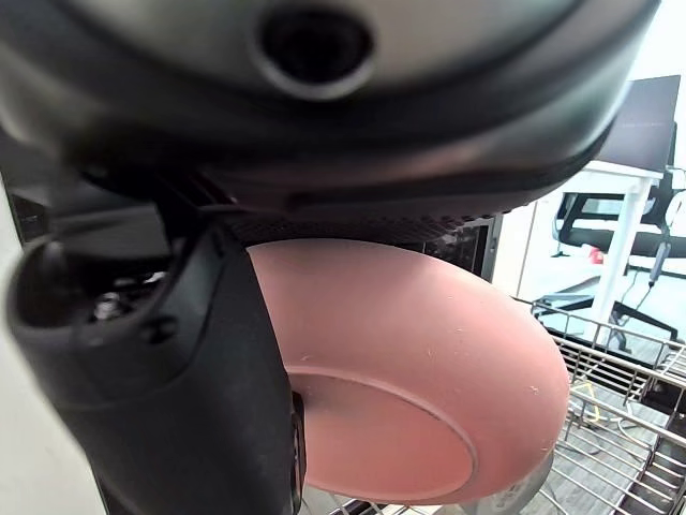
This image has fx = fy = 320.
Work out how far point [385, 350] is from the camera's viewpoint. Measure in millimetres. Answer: 92 millimetres
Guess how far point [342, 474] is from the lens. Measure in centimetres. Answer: 15.8 centimetres
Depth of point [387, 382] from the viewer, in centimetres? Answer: 9.4 centimetres
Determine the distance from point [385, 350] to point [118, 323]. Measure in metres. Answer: 0.066 metres
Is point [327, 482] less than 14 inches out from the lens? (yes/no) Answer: Yes
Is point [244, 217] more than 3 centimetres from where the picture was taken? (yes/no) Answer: Yes
